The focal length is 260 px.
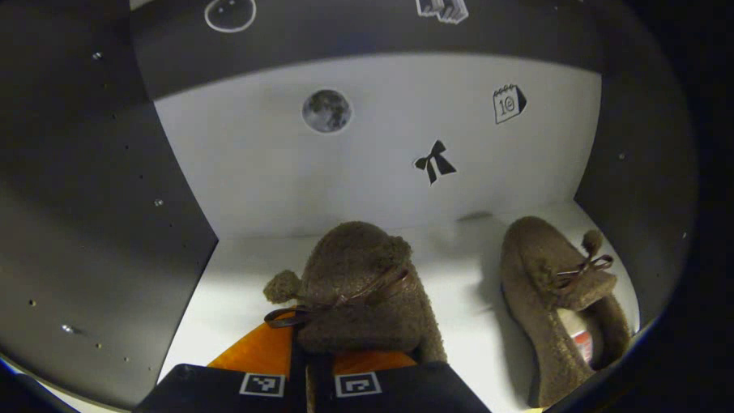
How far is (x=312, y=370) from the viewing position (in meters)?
0.08

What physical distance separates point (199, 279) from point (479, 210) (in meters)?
0.33

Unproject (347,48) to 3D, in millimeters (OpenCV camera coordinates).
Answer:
(-8, -130, 157)

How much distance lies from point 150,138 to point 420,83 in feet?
0.78

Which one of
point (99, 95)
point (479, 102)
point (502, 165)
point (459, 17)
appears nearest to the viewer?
point (99, 95)

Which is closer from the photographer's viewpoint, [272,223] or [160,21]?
[160,21]

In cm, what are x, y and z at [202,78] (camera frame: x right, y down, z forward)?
(-12.7, -11.7, 15.2)

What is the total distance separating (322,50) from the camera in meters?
0.16

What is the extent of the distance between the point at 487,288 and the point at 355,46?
0.26m

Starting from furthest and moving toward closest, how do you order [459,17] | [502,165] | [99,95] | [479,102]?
[502,165] > [479,102] > [459,17] > [99,95]

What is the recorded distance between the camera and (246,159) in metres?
0.21

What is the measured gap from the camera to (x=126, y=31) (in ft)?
0.30

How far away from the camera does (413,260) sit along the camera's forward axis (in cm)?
25.4

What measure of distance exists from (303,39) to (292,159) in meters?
0.12

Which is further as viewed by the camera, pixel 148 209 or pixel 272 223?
pixel 272 223

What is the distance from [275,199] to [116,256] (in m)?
0.16

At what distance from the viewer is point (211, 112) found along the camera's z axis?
175mm

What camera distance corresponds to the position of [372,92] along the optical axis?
0.604 feet

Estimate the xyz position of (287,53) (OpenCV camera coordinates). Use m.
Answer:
(-0.053, -0.128, 0.152)

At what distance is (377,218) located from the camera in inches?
10.88

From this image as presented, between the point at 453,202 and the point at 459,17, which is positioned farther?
the point at 453,202

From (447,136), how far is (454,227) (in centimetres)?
12.2

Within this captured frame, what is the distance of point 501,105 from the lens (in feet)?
0.66
